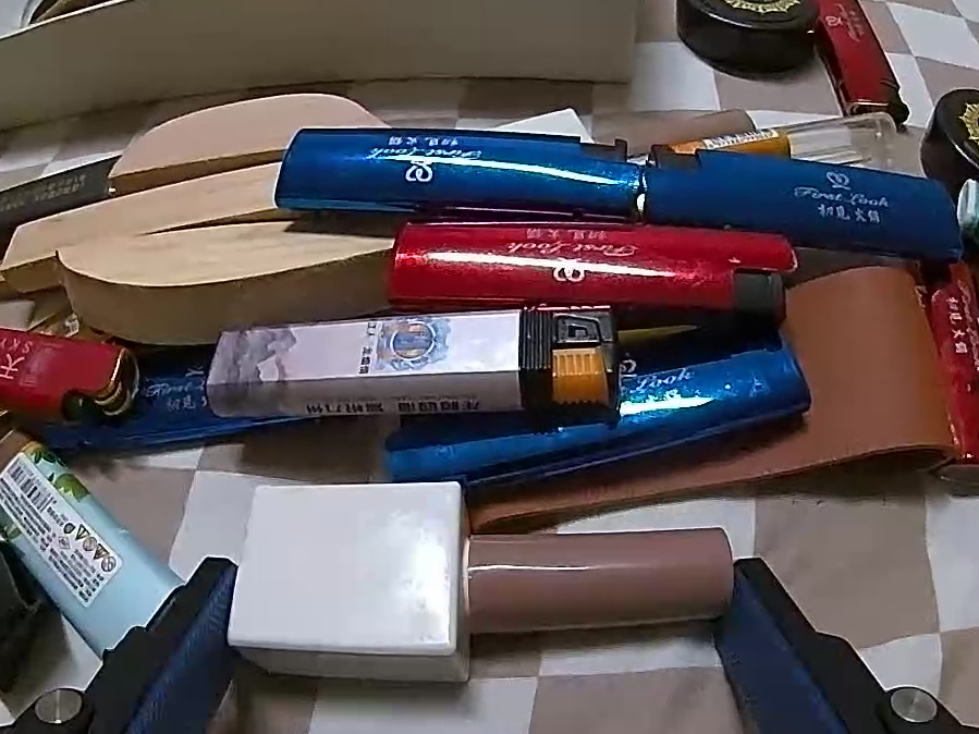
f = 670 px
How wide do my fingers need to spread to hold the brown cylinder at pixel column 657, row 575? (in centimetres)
1.5 cm

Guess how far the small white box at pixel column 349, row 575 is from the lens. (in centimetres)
It's 10.3 cm away.

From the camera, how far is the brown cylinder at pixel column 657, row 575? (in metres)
About 0.103 m from the camera.

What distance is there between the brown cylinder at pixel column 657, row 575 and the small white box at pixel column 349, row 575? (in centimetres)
Straight line: 4.9 cm.

